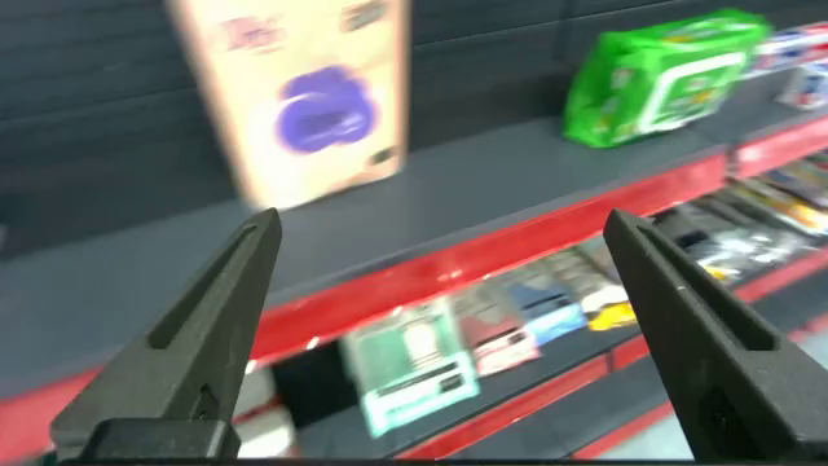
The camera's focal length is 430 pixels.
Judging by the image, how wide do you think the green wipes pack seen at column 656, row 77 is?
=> Approx. 10.6 cm
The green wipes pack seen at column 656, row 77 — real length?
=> Approx. 18.8 cm
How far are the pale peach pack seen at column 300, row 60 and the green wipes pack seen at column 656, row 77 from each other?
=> Approx. 32.6 cm
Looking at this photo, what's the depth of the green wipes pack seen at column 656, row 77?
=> Approx. 40.0 cm
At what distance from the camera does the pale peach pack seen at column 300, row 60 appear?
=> Approx. 31.6 cm
